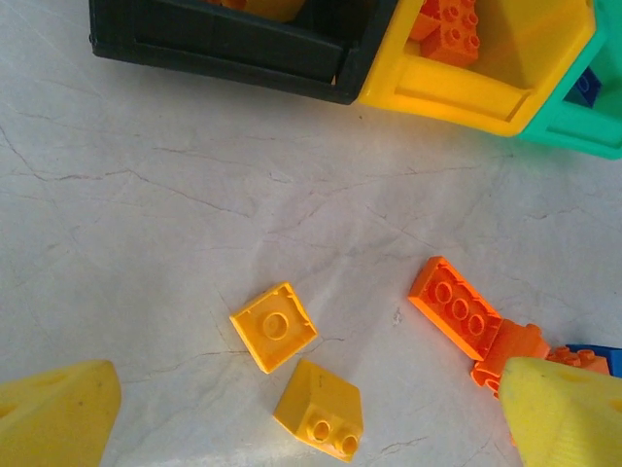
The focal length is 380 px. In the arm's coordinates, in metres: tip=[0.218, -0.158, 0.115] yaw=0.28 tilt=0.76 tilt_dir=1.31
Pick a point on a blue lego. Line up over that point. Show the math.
Blue lego: at (612, 354)
Spot straight below the gripper: (214, 342)
Offset right in the picture ~ 0.263 m
Offset up in the picture ~ -0.017 m
Picture right, in the arm's axes = (cos(yaw), sin(yaw)) = (cos(0.28), sin(0.28)) = (0.961, 0.276)
Picture up, in the arm's axes = (-sin(yaw), cos(yaw)) = (-0.276, 0.961)
Move = offset right * picture right + offset up * picture up = 0.263 * (0.961, 0.276) + (-0.017) * (-0.276, 0.961) = (0.257, 0.056) m
Goal = tip + move = (0.218, -0.158) + (0.257, 0.056) = (0.475, -0.102) m
Length of the move = sqrt(0.257**2 + 0.056**2) = 0.263 m
Lined up before moving (within 0.02 m)? 0.263 >= 0.02, so no
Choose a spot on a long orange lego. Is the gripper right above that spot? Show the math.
Long orange lego: at (450, 302)
Spot straight below the gripper: (214, 342)
Offset right in the picture ~ 0.138 m
Offset up in the picture ~ 0.019 m
Picture right, in the arm's axes = (cos(yaw), sin(yaw)) = (cos(0.28), sin(0.28)) = (0.961, 0.276)
Picture up, in the arm's axes = (-sin(yaw), cos(yaw)) = (-0.276, 0.961)
Move = offset right * picture right + offset up * picture up = 0.138 * (0.961, 0.276) + 0.019 * (-0.276, 0.961) = (0.127, 0.056) m
Goal = tip + move = (0.218, -0.158) + (0.127, 0.056) = (0.345, -0.102) m
Length of the move = sqrt(0.127**2 + 0.056**2) = 0.139 m
Lined up (within 0.02 m)? 0.139 >= 0.02, so no
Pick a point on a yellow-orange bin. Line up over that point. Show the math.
Yellow-orange bin: at (532, 39)
Spot straight below the gripper: (214, 342)
Offset right in the picture ~ 0.167 m
Offset up in the picture ~ 0.173 m
Picture right, in the arm's axes = (cos(yaw), sin(yaw)) = (cos(0.28), sin(0.28)) = (0.961, 0.276)
Picture up, in the arm's axes = (-sin(yaw), cos(yaw)) = (-0.276, 0.961)
Move = offset right * picture right + offset up * picture up = 0.167 * (0.961, 0.276) + 0.173 * (-0.276, 0.961) = (0.113, 0.212) m
Goal = tip + move = (0.218, -0.158) + (0.113, 0.212) = (0.331, 0.054) m
Length of the move = sqrt(0.113**2 + 0.212**2) = 0.240 m
Lined up before moving (within 0.02 m)? 0.240 >= 0.02, so no
